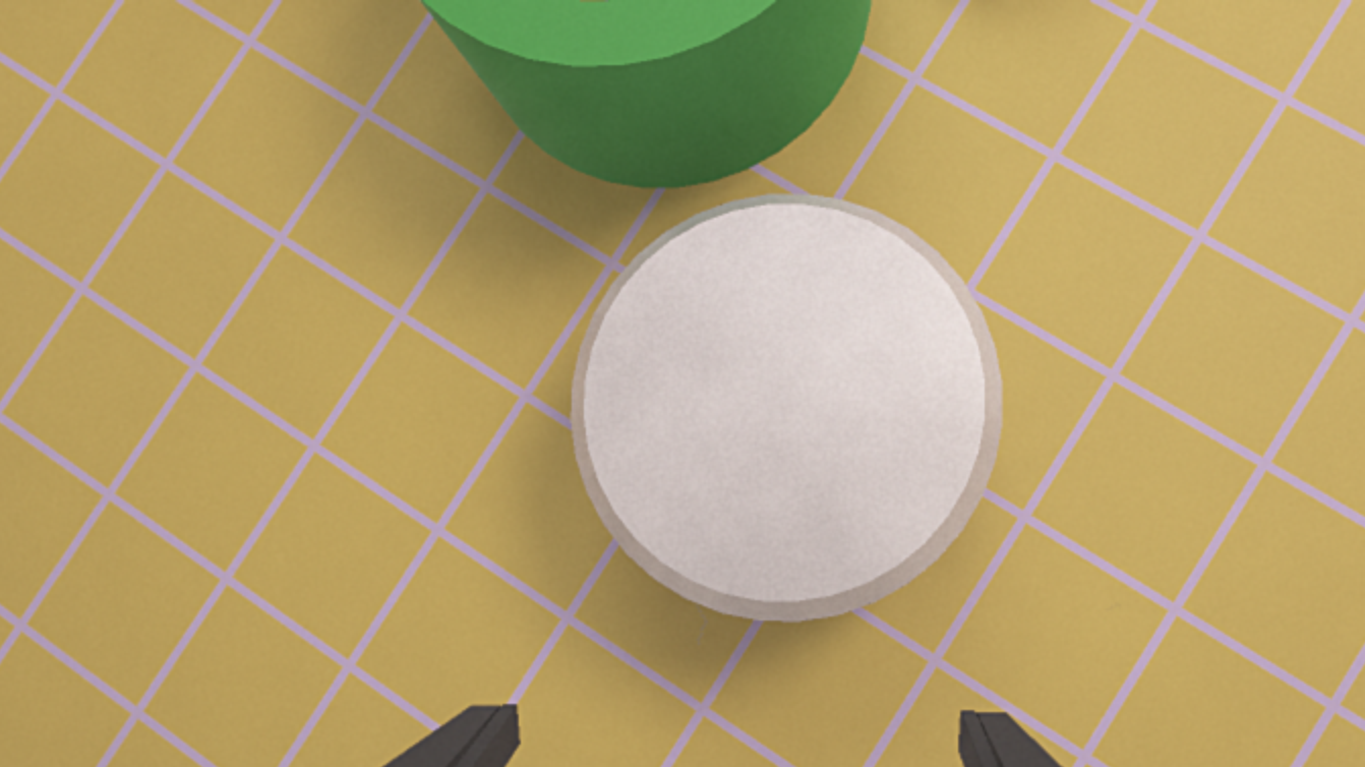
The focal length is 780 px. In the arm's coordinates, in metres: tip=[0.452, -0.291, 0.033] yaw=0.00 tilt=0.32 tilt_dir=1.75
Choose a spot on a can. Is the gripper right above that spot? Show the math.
Can: at (786, 407)
Going straight down, the gripper lands at: (771, 673)
Error right in the image ≈ 0.005 m
Error up in the image ≈ 0.055 m
Image right, in the arm's axes = (cos(yaw), sin(yaw)) = (cos(0.00), sin(0.00)) = (1.000, 0.000)
Image up, in the arm's axes = (-sin(yaw), cos(yaw)) = (0.000, 1.000)
Move = error right × image right + error up × image up = 0.005 × (1.000, 0.000) + 0.055 × (0.000, 1.000) = (0.005, 0.055) m
Goal = tip + move = (0.452, -0.291) + (0.005, 0.055) = (0.457, -0.236) m
Length of the move = √(0.005² + 0.055²) = 0.055 m
Lined up (within 0.02 m)? 0.055 ≥ 0.02, so no
